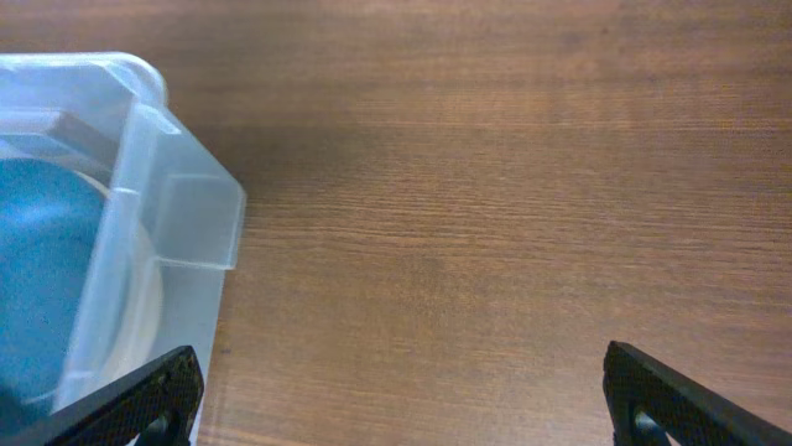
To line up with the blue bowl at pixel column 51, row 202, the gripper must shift left.
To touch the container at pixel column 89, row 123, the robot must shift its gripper 20.5cm to the left, 2.0cm up and 19.8cm forward.
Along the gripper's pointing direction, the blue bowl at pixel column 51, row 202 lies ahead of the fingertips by 20.3cm.
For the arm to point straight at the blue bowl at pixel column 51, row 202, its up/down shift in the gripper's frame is 4.0cm down.
